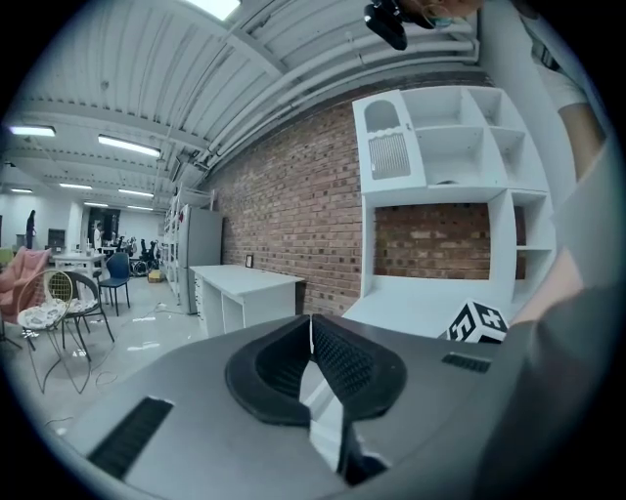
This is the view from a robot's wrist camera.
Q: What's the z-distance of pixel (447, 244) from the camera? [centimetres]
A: 70.8 centimetres
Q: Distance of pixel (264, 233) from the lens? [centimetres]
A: 159.5 centimetres
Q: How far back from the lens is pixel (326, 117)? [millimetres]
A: 1193 millimetres
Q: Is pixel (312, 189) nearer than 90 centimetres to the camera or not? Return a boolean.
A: false
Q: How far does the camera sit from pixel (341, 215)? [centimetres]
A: 110.8 centimetres
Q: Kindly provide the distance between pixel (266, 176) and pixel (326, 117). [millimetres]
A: 926 millimetres
